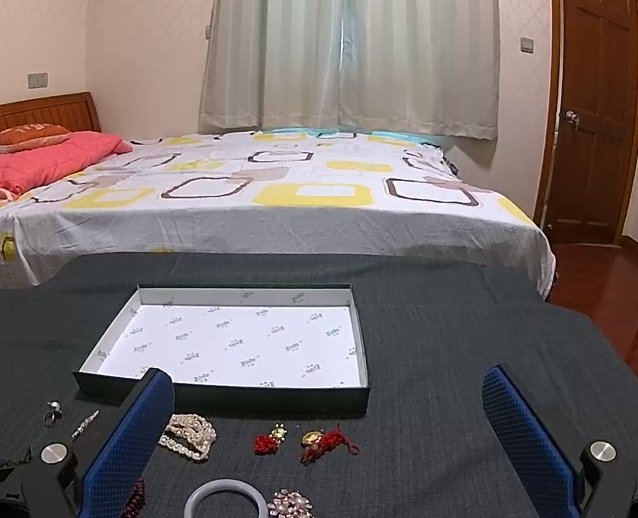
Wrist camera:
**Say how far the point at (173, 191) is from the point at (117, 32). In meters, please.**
Roughly 1.818 meters.

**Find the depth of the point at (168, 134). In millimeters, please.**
Looks like 2143 millimeters.

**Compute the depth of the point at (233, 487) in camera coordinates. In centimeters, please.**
27.4 centimeters, roughly.

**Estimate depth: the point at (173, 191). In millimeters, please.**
The camera is 932 millimeters from the point at (173, 191).

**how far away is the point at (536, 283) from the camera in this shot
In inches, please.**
Looks like 28.9 inches.

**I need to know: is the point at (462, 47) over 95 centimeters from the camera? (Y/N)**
Y

